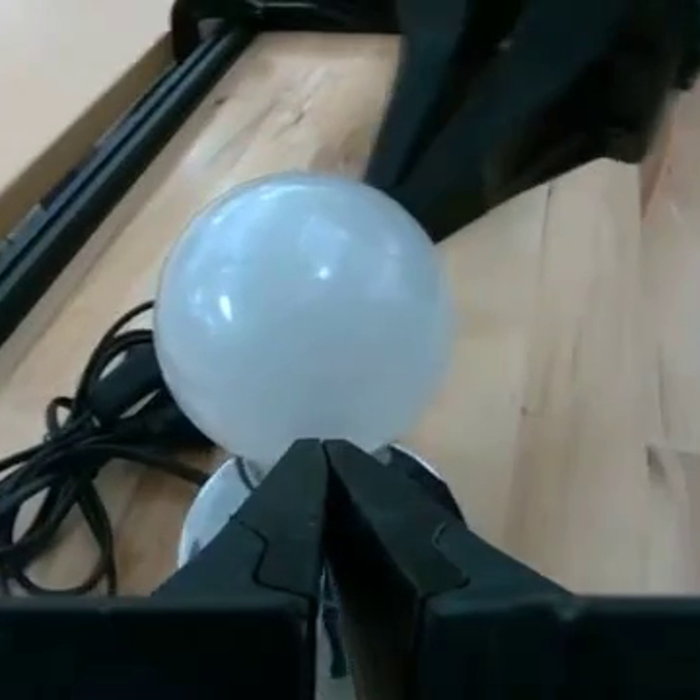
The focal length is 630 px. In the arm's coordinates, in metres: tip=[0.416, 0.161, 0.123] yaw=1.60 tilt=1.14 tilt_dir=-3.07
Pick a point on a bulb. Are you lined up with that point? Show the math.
Bulb: at (300, 310)
Going straight down, the gripper lands at: (342, 691)
Gap right in the picture ~ -0.001 m
Gap up in the picture ~ 0.022 m
Picture right, in the arm's axes = (cos(yaw), sin(yaw)) = (cos(1.60), sin(1.60)) = (-0.029, 1.000)
Picture up, in the arm's axes = (-sin(yaw), cos(yaw)) = (-1.000, -0.029)
Move = gap right * picture right + gap up * picture up = -0.001 * (-0.029, 1.000) + 0.022 * (-1.000, -0.029) = (-0.022, -0.002) m
Target = tip + move = (0.416, 0.161) + (-0.022, -0.002) = (0.394, 0.159) m
Distance to move = sqrt((-0.022)**2 + (-0.002)**2) = 0.022 m
Lined up (within 0.02 m)? 0.022 >= 0.02, so no
